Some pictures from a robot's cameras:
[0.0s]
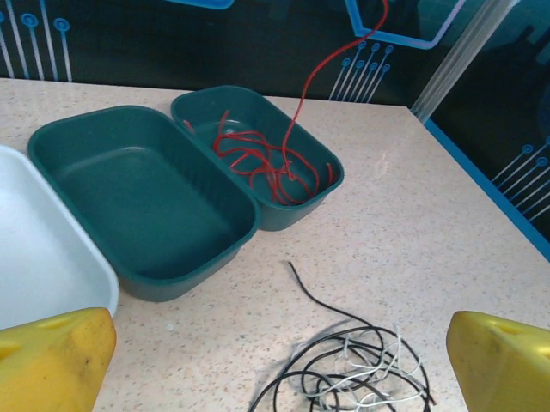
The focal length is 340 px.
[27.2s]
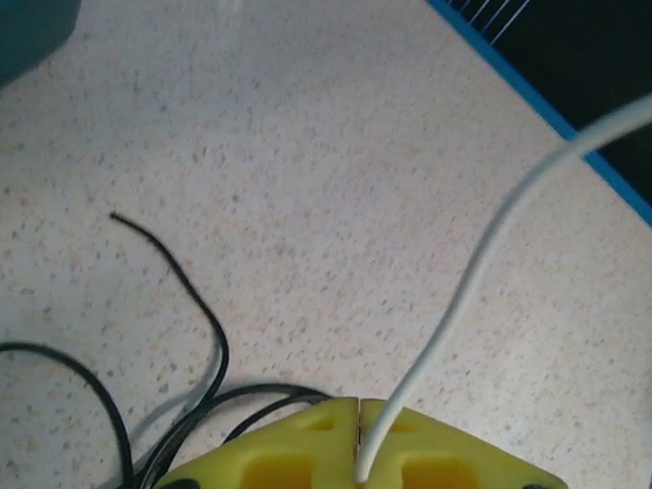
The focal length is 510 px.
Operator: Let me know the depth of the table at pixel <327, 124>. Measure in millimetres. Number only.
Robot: 354
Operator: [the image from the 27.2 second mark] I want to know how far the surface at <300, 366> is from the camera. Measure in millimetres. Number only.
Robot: 242
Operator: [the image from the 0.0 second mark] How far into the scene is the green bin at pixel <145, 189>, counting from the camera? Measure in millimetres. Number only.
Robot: 423
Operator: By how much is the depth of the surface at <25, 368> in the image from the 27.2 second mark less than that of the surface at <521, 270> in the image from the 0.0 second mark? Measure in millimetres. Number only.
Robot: 359
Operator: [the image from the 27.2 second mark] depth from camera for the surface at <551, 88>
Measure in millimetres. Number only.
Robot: 585
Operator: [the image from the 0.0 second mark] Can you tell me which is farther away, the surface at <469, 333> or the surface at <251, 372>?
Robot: surface at <251, 372>
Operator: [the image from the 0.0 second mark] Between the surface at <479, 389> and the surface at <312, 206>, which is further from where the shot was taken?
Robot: surface at <312, 206>
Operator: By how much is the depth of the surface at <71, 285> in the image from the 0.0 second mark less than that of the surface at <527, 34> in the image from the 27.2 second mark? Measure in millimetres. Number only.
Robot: 255
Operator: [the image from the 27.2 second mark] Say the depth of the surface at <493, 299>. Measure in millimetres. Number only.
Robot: 334
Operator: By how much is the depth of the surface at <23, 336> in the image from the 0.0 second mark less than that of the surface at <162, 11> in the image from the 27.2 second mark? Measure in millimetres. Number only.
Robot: 265
